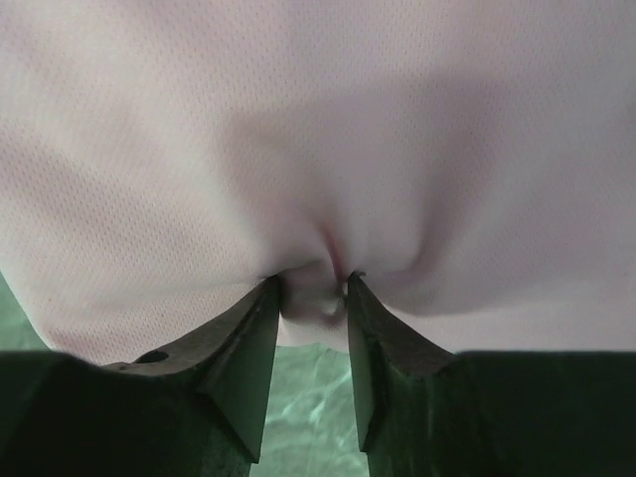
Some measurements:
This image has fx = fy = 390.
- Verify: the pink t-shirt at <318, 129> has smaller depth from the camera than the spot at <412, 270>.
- Yes.
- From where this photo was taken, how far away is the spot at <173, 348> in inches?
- 3.2 in.
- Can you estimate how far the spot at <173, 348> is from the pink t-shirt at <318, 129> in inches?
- 2.9 in.
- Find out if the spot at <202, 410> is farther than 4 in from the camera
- No.
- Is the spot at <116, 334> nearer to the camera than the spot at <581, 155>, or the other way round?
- The spot at <581, 155>.
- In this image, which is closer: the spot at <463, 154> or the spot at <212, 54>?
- The spot at <212, 54>.
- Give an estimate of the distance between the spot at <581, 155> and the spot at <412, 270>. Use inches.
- 2.7 in.
